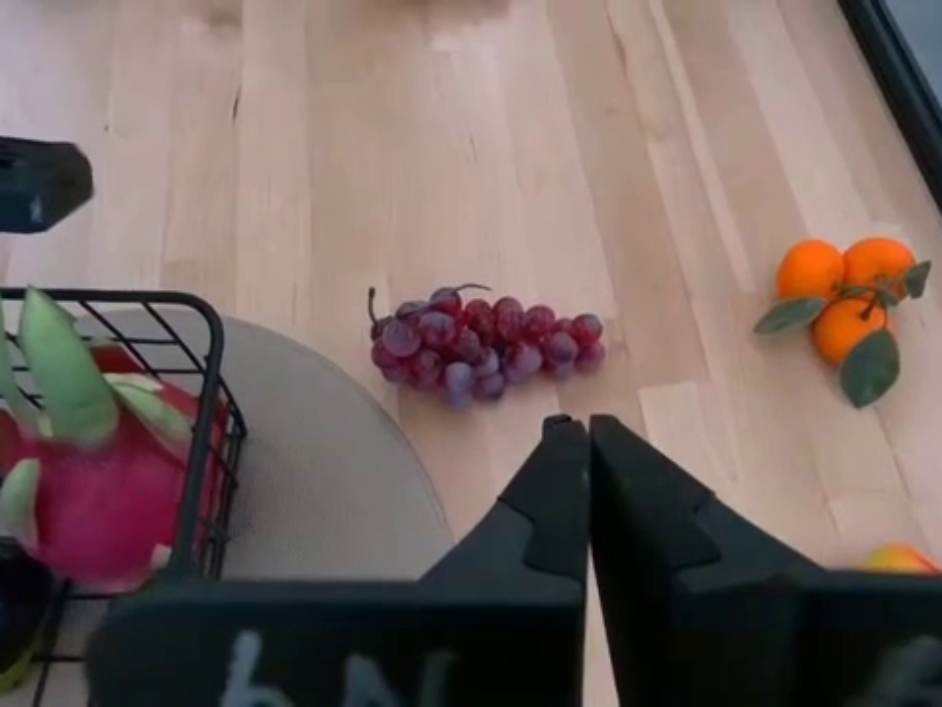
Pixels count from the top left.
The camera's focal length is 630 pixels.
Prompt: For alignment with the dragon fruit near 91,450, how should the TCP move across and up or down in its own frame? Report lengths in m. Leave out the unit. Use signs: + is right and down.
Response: (-0.166, 0.063)

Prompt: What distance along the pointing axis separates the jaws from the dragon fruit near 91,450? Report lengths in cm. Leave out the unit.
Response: 11.1

